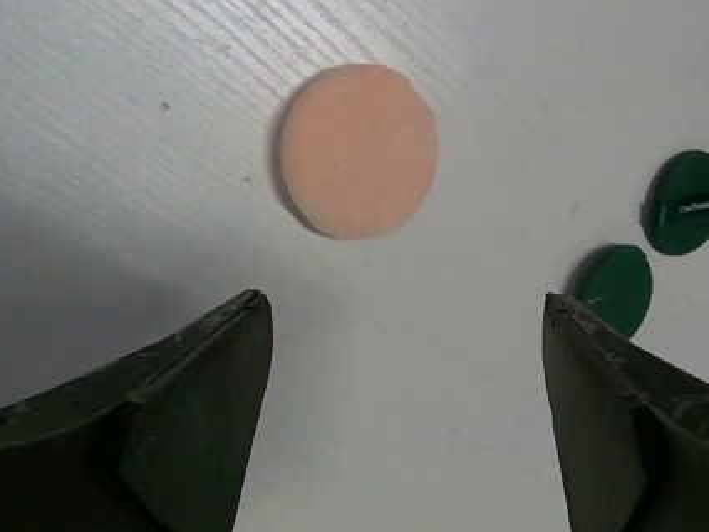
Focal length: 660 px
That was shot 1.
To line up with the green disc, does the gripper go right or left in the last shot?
right
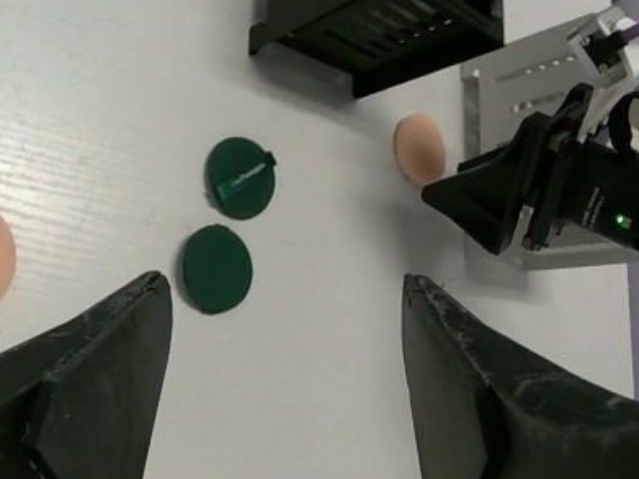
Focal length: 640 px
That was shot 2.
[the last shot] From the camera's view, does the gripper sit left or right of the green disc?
right
